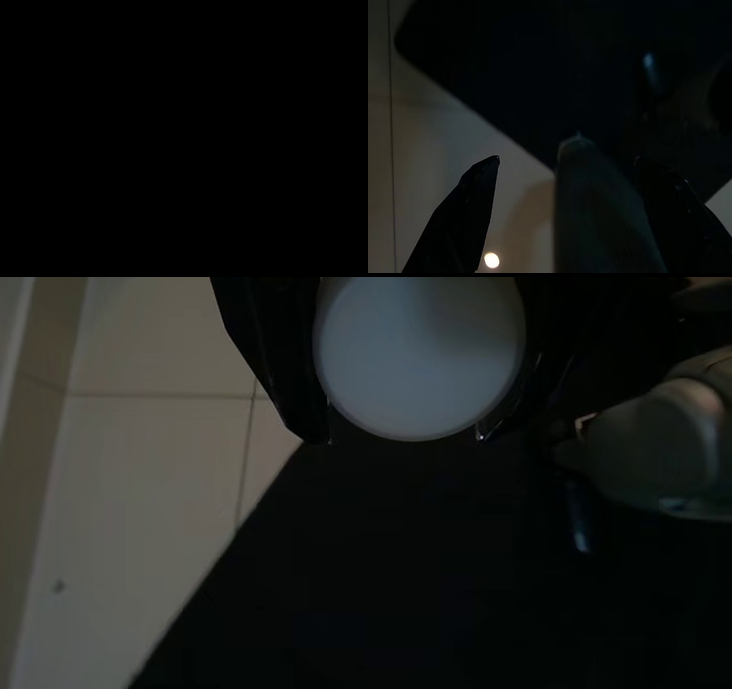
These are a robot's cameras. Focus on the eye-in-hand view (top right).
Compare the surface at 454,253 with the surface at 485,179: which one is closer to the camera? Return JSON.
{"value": "surface at 454,253"}
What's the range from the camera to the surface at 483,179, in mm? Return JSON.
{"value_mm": 89}
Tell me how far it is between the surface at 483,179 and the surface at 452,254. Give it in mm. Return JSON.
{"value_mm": 30}
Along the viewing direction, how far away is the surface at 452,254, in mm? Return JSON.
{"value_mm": 65}
